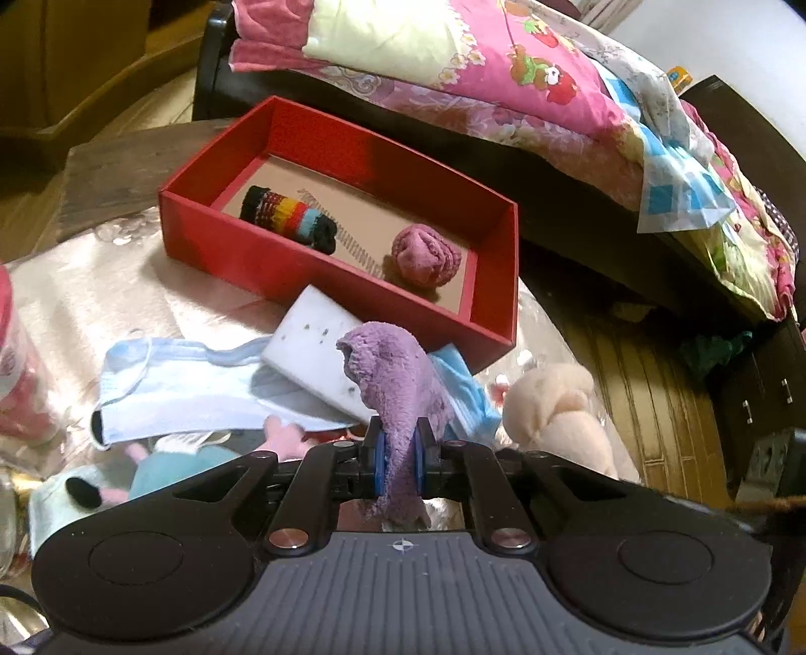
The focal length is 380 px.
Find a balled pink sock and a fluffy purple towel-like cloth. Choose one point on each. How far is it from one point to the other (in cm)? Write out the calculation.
Balled pink sock: pixel (426, 255), depth ~ 30.5 cm
Fluffy purple towel-like cloth: pixel (391, 373), depth ~ 14.0 cm
Gap in the image plane ~ 8.6 cm
Depth gap = 30.5 - 14.0 = 16.5 cm
Straight-line distance = sqrt(gap in the image plane**2 + depth gap**2) = sqrt(8.6**2 + 16.5**2) = 18.6 cm
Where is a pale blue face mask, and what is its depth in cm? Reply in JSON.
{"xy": [187, 388], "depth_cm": 21.8}
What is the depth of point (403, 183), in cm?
36.8
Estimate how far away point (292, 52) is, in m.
0.34
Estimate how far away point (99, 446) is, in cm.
14.8
